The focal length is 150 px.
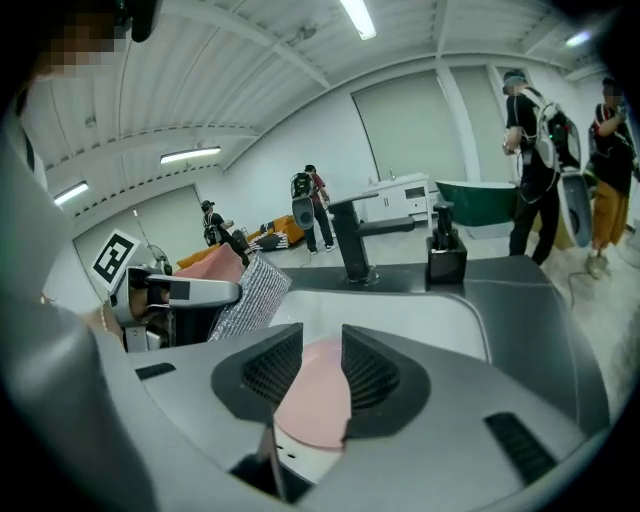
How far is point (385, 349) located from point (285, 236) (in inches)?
126.24

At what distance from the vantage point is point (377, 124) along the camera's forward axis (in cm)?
204.0

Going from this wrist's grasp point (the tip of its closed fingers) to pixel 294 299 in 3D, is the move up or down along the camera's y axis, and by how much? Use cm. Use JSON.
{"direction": "down", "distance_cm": 7.6}

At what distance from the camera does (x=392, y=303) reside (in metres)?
0.27

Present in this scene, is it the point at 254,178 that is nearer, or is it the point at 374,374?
the point at 374,374

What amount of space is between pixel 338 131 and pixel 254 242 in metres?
3.11

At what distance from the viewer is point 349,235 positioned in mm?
285

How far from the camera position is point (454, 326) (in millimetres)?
192

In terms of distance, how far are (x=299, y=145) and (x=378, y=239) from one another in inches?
94.27

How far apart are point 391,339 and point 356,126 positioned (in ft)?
10.16

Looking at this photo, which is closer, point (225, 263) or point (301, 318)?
point (301, 318)

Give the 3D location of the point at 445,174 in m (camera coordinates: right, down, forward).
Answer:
(2.045, -1.294, 1.924)

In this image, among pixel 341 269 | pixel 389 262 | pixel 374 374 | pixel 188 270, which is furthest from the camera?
pixel 389 262

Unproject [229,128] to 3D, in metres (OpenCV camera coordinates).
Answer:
(-1.768, -2.386, 2.150)

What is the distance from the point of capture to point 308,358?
1.055 feet

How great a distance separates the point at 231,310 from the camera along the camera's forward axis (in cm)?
14.9

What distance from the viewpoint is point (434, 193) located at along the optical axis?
6.465 ft

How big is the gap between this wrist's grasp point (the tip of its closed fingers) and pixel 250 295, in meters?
0.10

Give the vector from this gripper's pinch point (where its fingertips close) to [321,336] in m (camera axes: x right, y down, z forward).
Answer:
(0.007, 0.167, 0.261)

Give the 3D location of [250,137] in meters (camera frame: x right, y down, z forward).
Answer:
(-1.533, -2.485, 2.624)

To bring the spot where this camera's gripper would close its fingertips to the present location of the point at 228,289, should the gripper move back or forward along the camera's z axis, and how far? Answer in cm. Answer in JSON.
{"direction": "forward", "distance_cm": 3.9}

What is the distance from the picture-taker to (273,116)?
241.9cm

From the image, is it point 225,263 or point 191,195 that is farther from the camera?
point 191,195

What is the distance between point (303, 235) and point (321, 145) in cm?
189.1

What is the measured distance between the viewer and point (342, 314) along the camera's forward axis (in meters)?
0.34

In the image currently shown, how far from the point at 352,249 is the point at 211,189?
4.85 meters

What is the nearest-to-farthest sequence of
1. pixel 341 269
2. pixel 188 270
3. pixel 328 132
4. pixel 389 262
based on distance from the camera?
pixel 341 269
pixel 188 270
pixel 389 262
pixel 328 132
